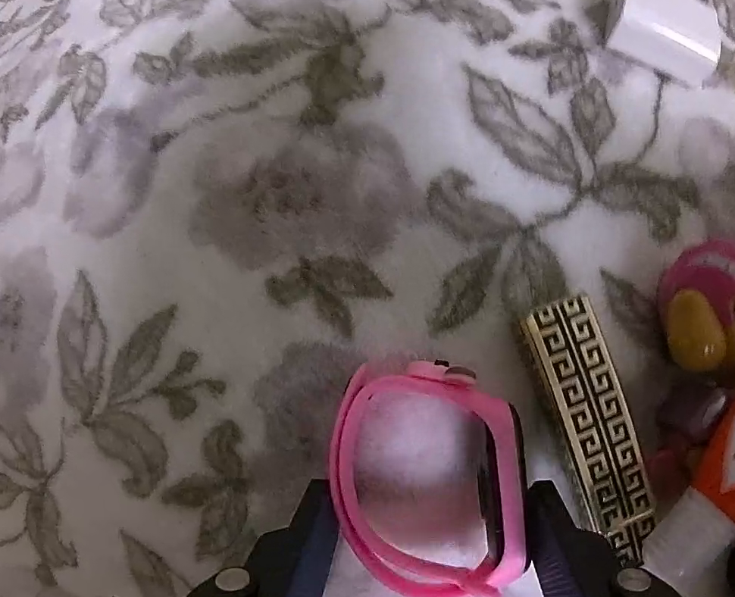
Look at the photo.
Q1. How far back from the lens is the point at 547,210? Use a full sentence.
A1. The depth of the point at 547,210 is 13.6 centimetres.

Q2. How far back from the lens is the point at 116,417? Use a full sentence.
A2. The depth of the point at 116,417 is 13.7 centimetres.

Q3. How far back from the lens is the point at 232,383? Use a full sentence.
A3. The depth of the point at 232,383 is 13.5 centimetres.

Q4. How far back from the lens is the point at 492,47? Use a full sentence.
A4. The depth of the point at 492,47 is 15.3 centimetres.

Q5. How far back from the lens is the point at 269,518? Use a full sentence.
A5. The depth of the point at 269,518 is 12.5 centimetres.

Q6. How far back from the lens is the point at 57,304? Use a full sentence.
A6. The depth of the point at 57,304 is 14.9 centimetres.

